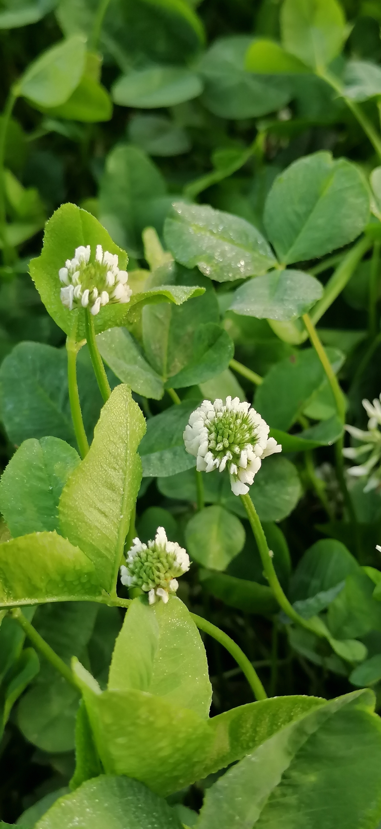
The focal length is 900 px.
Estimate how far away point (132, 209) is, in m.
0.30
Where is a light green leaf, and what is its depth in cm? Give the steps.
Pixel: (187, 729)
Edges: (93, 731), (319, 701)
Size in the image = √((319 - 93)² + (731 - 701)²) = 228 px
Physical size ≈ 3.6 cm
Distance = focal length × physical size / size in the image = 900 × 3.6 / 228 = 14.2 cm
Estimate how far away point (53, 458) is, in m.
0.18
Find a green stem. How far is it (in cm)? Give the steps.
Pixel: (340, 413)
Edges: (306, 313), (357, 542)
Size in the image = √((357 - 306)² + (542 - 313)²) = 235 px
Physical size ≈ 5.9 cm
Distance = focal length × physical size / size in the image = 900 × 5.9 / 235 = 22.6 cm
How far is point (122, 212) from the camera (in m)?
0.30
